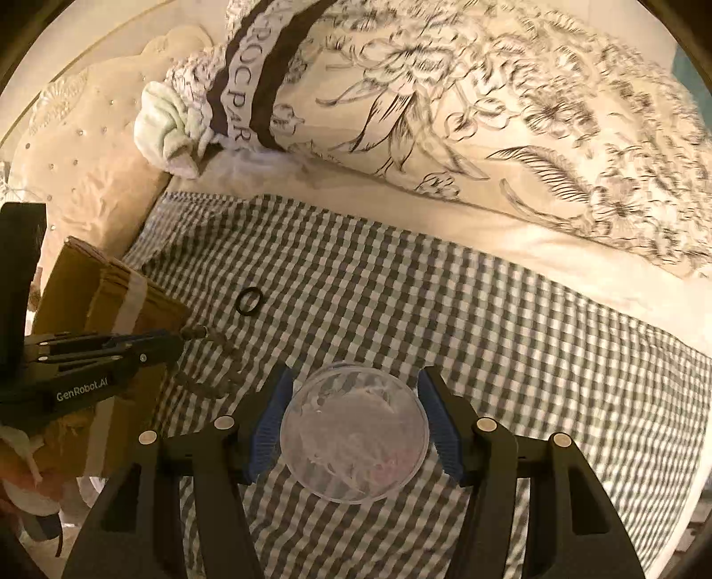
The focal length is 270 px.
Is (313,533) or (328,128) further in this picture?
(328,128)

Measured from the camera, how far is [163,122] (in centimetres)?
37.2

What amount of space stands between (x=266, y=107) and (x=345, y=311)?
10.81 inches

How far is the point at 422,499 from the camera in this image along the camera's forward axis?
0.200m

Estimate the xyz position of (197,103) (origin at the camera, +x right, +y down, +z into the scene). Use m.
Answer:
(-0.255, -0.315, 0.302)

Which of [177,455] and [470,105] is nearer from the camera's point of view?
[177,455]

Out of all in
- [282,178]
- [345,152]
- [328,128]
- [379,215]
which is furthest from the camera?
[282,178]

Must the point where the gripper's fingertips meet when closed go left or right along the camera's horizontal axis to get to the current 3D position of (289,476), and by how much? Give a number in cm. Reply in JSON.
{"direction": "left", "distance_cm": 6.7}

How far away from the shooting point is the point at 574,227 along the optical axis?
248 mm

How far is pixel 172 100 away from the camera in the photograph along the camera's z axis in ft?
1.193

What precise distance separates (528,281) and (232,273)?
0.364 metres

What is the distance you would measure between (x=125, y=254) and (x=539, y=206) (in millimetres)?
682

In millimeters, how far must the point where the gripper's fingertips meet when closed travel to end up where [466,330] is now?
168

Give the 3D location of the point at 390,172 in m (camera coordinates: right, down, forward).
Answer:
(0.041, -0.151, 0.302)

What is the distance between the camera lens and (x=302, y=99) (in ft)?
0.838

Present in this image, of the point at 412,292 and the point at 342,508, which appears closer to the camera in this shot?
the point at 342,508

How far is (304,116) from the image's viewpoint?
0.875ft

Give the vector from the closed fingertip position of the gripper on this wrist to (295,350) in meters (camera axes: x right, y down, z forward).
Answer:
(-0.065, 0.018, 0.152)

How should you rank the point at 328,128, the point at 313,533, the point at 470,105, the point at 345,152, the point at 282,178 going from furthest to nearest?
the point at 282,178 > the point at 345,152 > the point at 328,128 > the point at 470,105 > the point at 313,533

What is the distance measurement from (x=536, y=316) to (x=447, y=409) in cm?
23.5

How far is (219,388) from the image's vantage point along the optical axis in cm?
27.5

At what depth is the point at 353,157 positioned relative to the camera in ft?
0.985

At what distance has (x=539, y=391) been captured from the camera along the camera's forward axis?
21.8 centimetres

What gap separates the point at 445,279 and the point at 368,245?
0.319 feet

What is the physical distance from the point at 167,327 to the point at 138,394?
0.098 metres

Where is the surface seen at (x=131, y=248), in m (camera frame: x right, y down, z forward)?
(-0.445, -0.099, 0.400)

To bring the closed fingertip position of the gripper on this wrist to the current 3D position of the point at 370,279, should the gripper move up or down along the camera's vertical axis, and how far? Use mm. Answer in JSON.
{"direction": "up", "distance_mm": 58}
